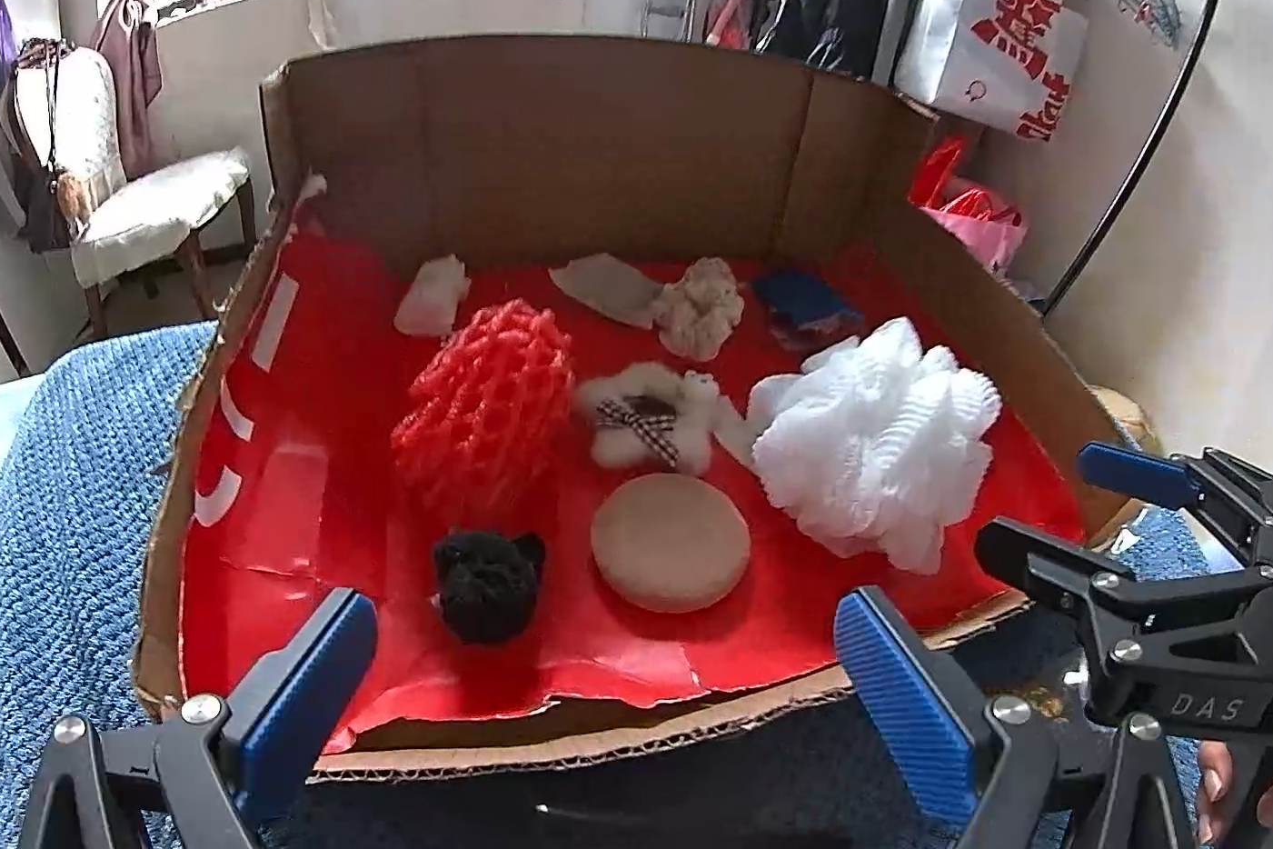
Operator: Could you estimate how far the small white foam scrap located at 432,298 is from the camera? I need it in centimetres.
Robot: 26.8 centimetres
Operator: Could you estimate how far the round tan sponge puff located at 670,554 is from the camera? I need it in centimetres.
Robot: 18.4 centimetres
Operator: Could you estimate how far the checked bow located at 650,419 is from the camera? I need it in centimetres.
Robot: 21.9 centimetres
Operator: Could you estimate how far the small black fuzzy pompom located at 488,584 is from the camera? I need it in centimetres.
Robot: 15.0 centimetres
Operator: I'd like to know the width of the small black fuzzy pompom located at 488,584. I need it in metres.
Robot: 0.030 metres
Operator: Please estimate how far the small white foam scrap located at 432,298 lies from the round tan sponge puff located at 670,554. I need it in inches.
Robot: 6.9 inches
